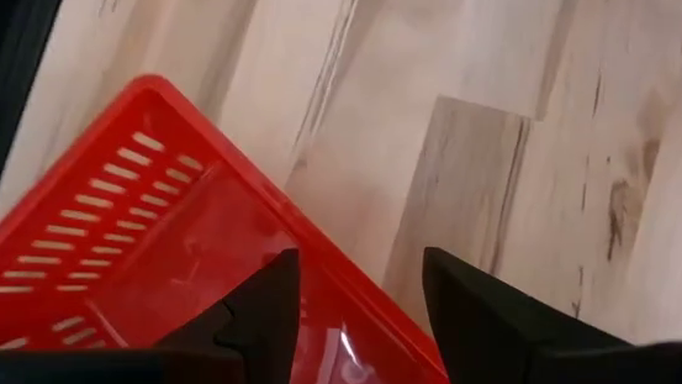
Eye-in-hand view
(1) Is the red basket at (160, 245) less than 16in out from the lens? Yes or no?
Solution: yes
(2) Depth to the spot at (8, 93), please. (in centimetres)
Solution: 19.5cm
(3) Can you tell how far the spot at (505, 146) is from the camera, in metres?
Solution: 0.166m
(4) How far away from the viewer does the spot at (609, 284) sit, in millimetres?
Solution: 158mm
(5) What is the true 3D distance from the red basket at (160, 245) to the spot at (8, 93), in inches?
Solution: 4.5in
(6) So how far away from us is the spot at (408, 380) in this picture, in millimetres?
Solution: 160mm
